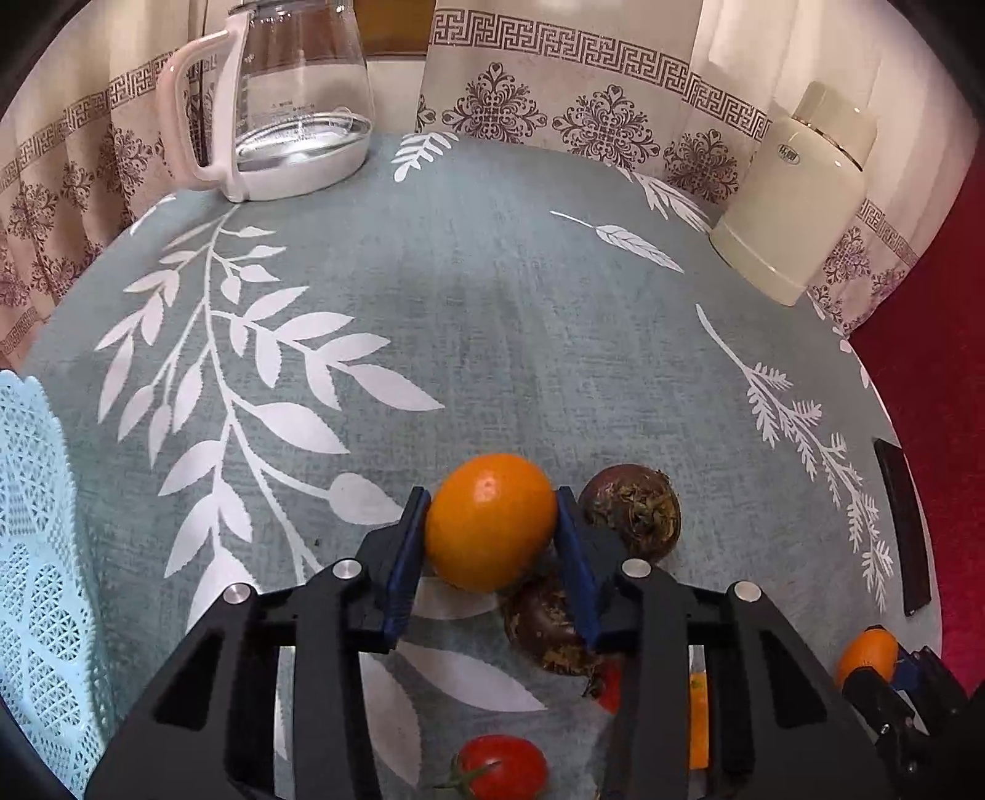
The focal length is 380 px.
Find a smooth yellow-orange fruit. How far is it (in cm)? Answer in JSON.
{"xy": [494, 512], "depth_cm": 9.9}
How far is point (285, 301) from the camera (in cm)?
17.3
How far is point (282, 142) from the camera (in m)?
0.235
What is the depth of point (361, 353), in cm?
16.4
